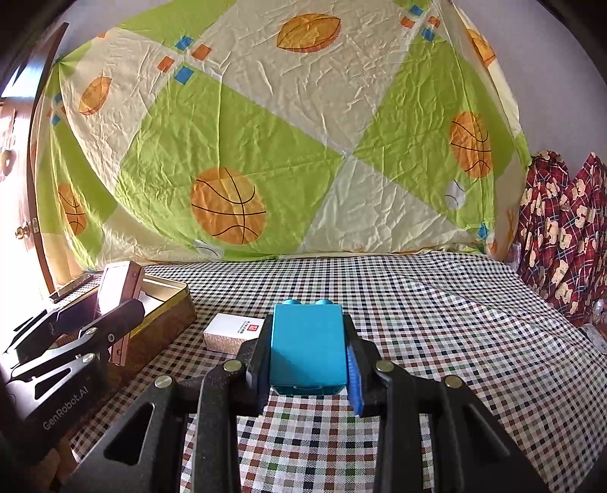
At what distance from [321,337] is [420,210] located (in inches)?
17.06

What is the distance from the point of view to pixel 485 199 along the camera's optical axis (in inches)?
16.10

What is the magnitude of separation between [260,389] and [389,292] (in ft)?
1.021

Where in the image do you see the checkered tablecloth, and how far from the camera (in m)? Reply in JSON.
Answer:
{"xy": [436, 311], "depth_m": 0.283}

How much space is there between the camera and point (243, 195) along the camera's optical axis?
41.7 cm

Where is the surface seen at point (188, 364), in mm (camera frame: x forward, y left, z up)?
(215, 129, -114)

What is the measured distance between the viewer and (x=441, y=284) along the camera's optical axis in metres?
0.348

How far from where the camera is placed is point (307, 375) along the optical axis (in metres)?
0.082

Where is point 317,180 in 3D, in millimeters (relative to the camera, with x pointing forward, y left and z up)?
(414, -20, 149)

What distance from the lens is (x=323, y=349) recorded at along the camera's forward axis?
8.9cm

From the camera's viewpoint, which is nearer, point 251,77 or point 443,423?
point 443,423

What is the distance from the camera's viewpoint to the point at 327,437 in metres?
0.140

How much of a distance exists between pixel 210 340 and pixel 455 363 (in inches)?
10.52

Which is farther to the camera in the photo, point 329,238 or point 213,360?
point 329,238

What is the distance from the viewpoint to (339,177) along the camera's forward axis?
1.353ft

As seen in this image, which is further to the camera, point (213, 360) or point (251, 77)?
point (251, 77)

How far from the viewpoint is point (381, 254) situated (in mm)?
473

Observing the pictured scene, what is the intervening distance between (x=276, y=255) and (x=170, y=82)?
0.457 m
